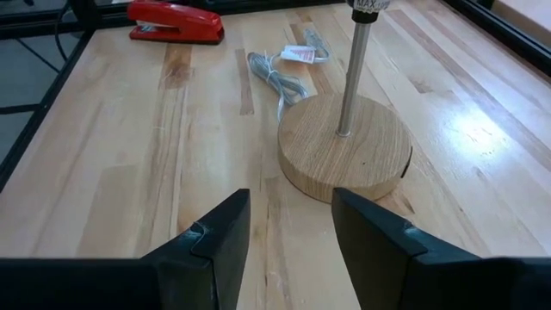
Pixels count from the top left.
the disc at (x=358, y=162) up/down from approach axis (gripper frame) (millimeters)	down by 50
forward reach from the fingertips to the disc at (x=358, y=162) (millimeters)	157
